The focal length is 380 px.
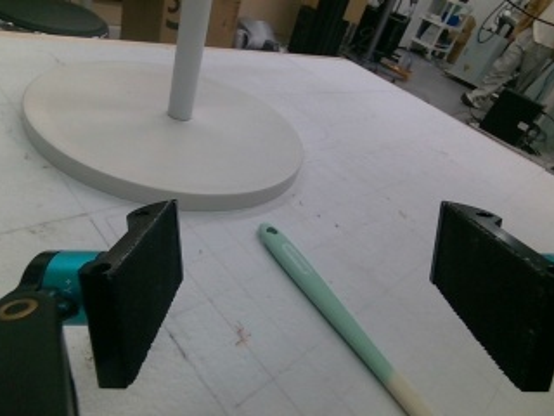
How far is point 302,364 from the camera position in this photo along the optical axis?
16.9cm

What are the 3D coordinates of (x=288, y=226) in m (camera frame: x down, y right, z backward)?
(0.012, 0.007, -0.247)

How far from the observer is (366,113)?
0.493 meters

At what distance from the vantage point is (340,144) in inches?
15.04

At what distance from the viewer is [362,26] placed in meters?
3.413

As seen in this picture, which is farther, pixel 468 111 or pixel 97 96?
pixel 468 111

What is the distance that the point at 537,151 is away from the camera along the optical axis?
114.08 inches

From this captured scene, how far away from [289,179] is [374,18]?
3.628 m

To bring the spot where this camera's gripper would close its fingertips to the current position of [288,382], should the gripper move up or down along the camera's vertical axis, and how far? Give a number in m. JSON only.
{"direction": "down", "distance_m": 0.067}

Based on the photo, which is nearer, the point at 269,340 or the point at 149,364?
the point at 149,364

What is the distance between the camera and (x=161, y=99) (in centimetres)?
31.1

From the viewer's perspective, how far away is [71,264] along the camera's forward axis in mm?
74

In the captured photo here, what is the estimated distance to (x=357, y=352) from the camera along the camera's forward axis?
0.182 metres

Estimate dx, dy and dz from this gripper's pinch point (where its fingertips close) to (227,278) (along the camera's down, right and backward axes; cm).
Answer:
(2.9, -3.4, -8.2)

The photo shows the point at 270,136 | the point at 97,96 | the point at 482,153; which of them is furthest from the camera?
the point at 482,153

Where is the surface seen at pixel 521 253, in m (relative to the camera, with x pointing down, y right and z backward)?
(0.009, 0.049, -0.076)

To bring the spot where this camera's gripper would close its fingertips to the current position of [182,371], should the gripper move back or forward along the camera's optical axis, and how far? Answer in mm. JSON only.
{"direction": "forward", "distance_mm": 36}

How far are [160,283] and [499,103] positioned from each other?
3242 millimetres

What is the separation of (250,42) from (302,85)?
6.699ft

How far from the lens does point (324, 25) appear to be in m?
2.272

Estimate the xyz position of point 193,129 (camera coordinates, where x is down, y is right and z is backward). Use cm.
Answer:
(-6.1, -6.5, -28.9)

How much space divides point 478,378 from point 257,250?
135 millimetres

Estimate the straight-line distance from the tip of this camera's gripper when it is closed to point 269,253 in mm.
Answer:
109

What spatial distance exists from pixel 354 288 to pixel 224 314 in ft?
0.269

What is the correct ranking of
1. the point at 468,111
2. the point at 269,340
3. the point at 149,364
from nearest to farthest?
the point at 149,364, the point at 269,340, the point at 468,111

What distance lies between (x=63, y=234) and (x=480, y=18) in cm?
489.7

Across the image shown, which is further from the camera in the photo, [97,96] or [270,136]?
[270,136]
